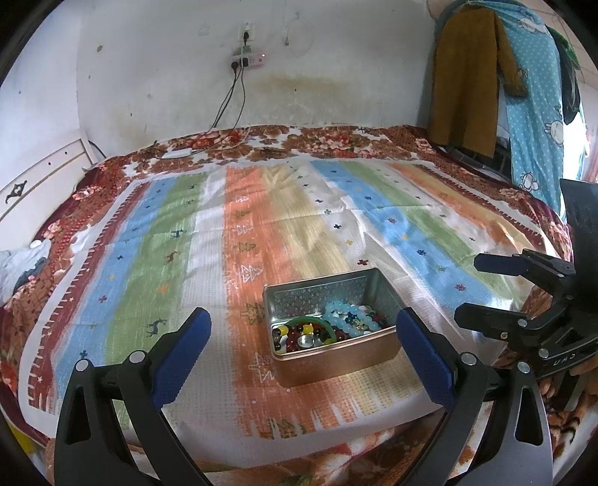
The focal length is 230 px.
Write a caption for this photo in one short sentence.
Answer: A gripper reaches toward a metal container of colorful beaded items on a striped cloth.
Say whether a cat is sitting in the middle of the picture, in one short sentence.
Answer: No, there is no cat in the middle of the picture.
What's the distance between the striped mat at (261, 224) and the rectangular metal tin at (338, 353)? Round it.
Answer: 34 cm
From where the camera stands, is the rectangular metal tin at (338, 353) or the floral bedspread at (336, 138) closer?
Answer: the rectangular metal tin
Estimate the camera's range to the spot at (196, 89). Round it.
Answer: 84 cm
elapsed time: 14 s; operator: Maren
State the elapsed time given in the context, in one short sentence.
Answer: The elapsed time is 14 s.
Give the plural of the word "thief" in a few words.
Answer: The plural is "thieves".
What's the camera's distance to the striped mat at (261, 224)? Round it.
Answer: 47 cm
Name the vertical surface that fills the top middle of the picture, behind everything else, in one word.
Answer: Wall
